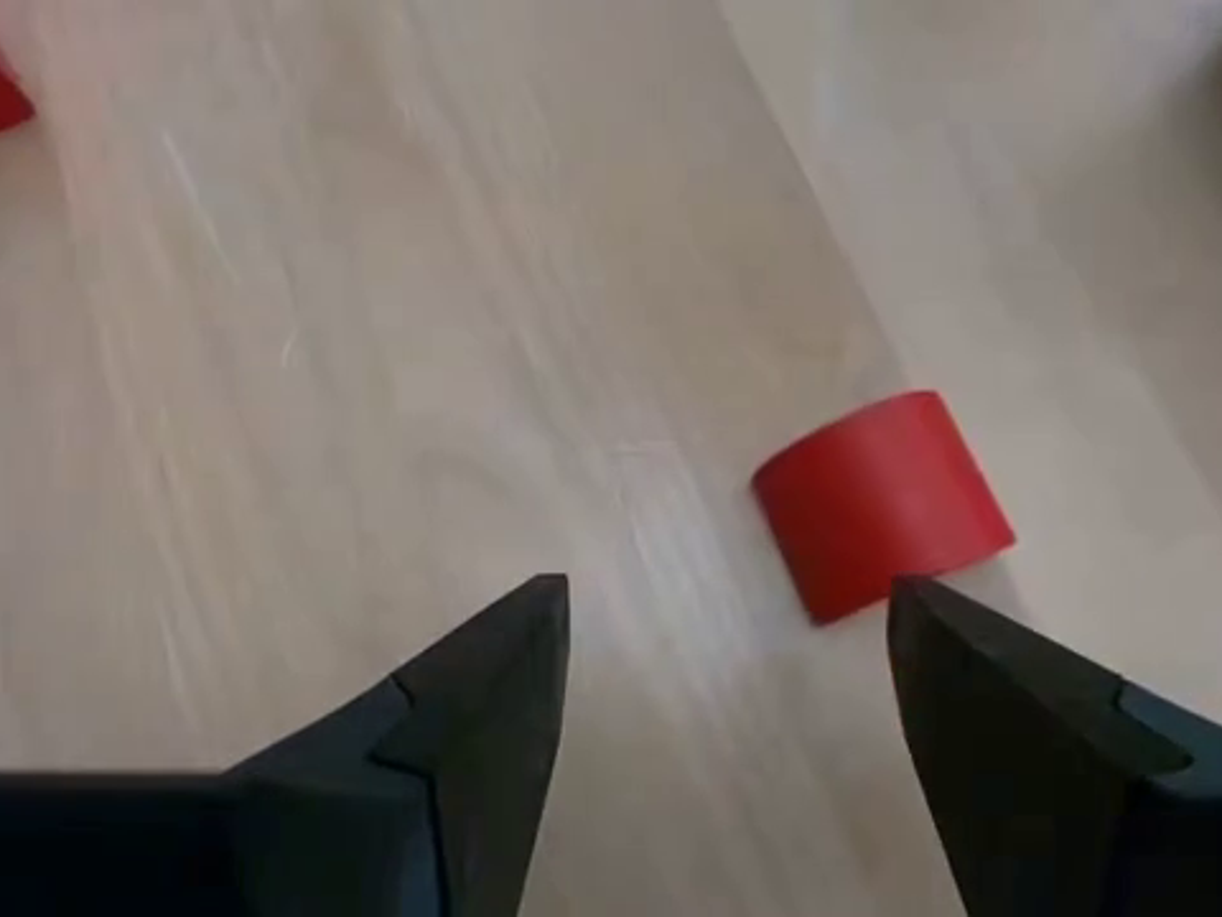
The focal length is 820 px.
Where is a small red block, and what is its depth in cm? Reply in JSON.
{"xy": [882, 500], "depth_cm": 13.1}
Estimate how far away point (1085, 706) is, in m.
0.068
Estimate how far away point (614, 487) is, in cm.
14.8
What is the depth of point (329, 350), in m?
0.151
